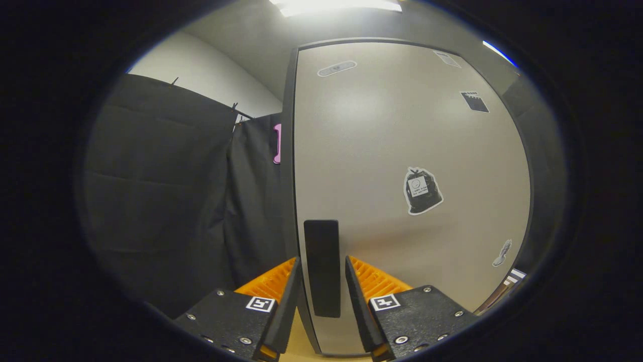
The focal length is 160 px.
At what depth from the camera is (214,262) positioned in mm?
791

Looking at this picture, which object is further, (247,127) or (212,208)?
(247,127)

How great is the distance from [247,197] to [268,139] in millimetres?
502

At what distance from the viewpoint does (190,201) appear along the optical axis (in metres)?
0.762

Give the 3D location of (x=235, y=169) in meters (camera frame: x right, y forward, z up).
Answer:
(-0.638, 1.037, 0.149)

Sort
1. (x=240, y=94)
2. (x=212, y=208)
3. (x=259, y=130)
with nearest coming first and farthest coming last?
1. (x=212, y=208)
2. (x=259, y=130)
3. (x=240, y=94)

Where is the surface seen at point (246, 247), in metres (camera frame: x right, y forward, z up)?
(-0.516, 0.929, -0.448)

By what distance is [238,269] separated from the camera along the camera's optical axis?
884 mm

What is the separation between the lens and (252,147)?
3.594 ft

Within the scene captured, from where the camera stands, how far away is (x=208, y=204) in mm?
887

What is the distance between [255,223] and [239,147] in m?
0.659

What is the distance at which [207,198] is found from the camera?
34.87 inches

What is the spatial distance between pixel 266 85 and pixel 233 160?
1.997m

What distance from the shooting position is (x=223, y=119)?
1.083 m

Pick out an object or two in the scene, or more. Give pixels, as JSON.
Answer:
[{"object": "black cloth wall", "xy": [161, 191]}]

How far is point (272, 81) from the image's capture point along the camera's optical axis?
6.530 ft

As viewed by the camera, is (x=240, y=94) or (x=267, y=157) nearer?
(x=267, y=157)

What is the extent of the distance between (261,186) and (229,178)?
27.5cm
